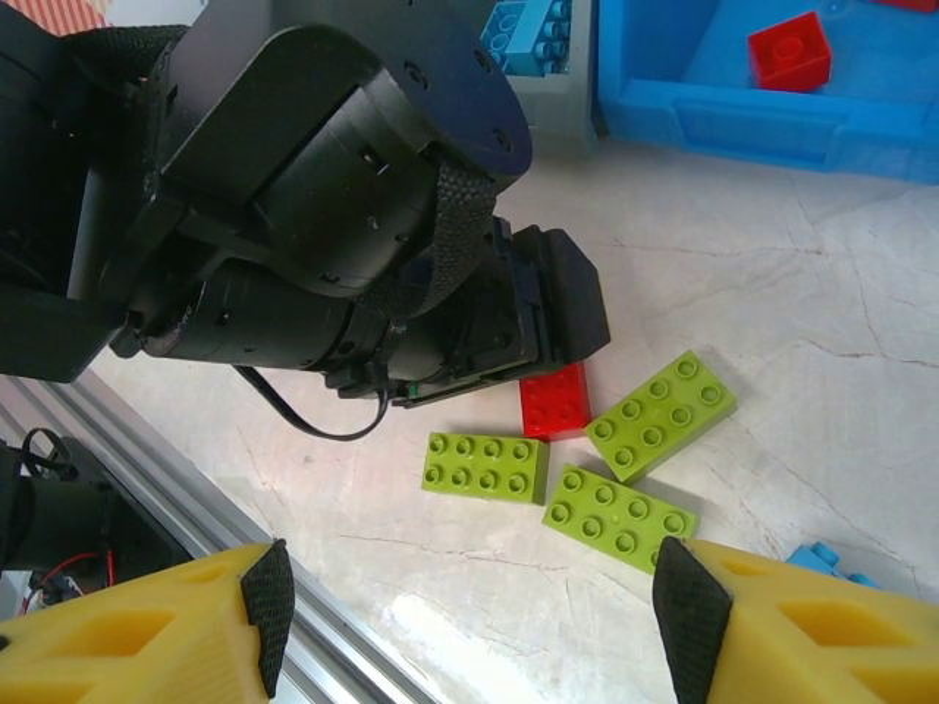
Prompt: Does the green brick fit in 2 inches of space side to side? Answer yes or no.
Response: Yes

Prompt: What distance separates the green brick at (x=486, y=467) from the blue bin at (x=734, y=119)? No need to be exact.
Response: Roughly 8 inches

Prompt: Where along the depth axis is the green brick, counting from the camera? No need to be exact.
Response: Roughly 12 inches

